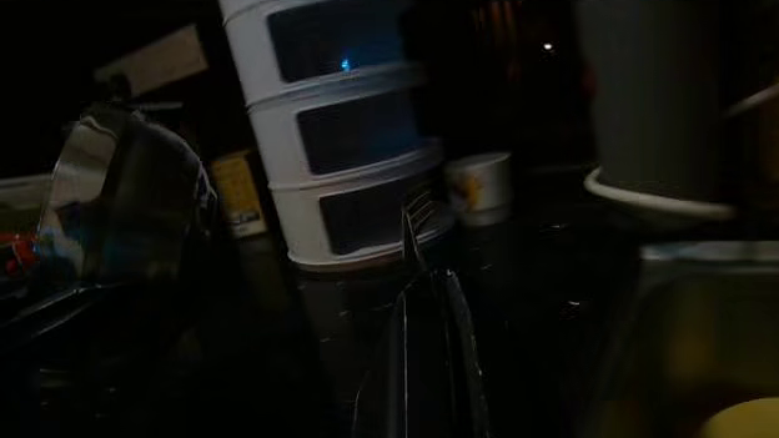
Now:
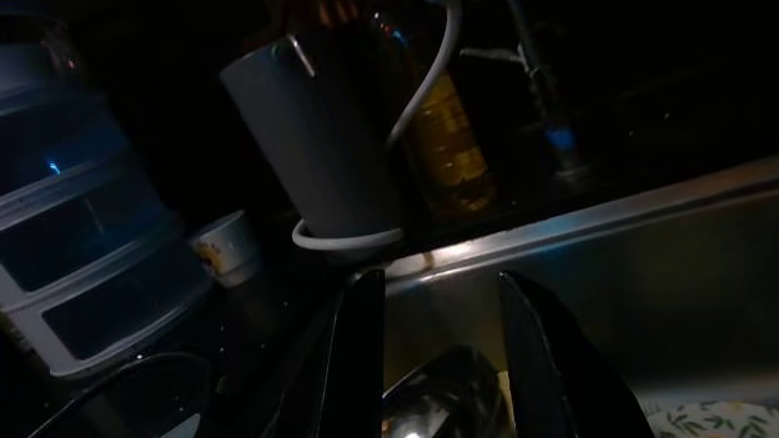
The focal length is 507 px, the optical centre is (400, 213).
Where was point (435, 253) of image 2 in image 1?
[760, 246]
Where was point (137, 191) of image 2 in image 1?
[418, 108]
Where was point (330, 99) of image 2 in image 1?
[696, 47]
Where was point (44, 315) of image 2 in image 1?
[320, 200]
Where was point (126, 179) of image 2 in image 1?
[413, 92]
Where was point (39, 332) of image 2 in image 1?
[303, 216]
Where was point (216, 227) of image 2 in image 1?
[482, 162]
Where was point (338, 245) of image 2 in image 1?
[661, 206]
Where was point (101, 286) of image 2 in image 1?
[373, 188]
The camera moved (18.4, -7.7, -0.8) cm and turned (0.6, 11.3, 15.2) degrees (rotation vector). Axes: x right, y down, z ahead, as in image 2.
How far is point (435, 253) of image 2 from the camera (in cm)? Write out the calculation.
In image 1: (760, 246)
Lens distortion: small
Without the rotation = (760, 246) rotated by (-0.6, -11.3, -15.2) degrees = (625, 174)
Shift in x = 625 - 435 = 190 px
Pixels from centre = 625 - 400 = 225 px
Depth = (focal length * move right - pixels from centre * move ahead) / shift = (507 * 18.4 - 225 * (-0.8)) / 190 = (9328.8 - (-180)) / 190 = 9508.8 / 190 = 50.0 cm
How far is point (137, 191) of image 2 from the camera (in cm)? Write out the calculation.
In image 1: (418, 108)
Lens distortion: small
Without the rotation = (418, 108) rotated by (-0.6, -11.3, -15.2) degrees = (290, 124)
Shift in x = 290 - 137 = 153 px
Pixels from centre = 290 - 400 = -110 px
Depth = (focal length * move right - pixels from centre * move ahead) / shift = (507 * 18.4 - (-110) * (-0.8)) / 153 = (9328.8 - 88) / 153 = 9240.8 / 153 = 60.4 cm
